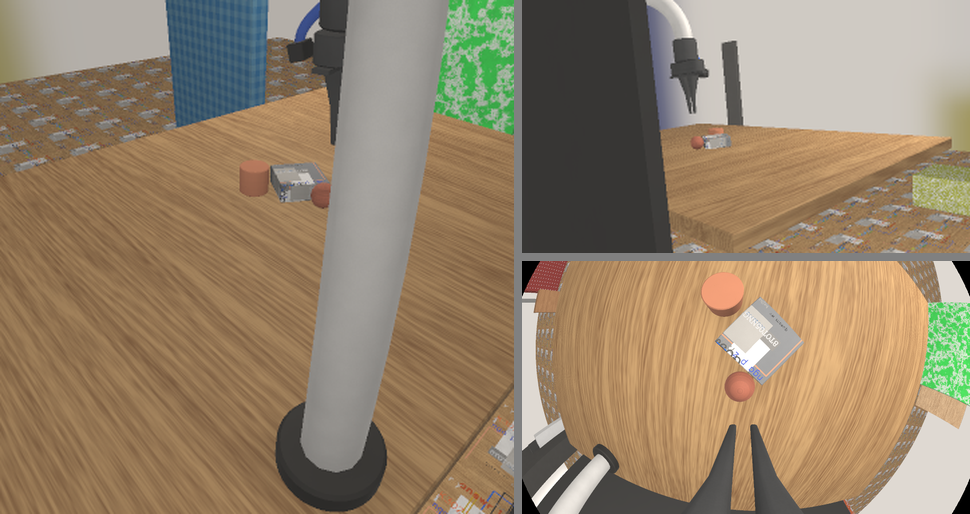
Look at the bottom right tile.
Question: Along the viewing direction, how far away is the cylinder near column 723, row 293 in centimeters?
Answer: 14.1

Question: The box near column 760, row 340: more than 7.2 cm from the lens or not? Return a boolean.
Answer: True

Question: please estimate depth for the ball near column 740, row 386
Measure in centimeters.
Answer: 17.7

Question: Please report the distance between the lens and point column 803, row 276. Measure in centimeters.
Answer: 17.4

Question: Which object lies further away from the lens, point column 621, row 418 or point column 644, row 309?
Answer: point column 621, row 418

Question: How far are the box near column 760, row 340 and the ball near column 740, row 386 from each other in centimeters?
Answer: 5.9

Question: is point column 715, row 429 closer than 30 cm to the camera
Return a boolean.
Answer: True

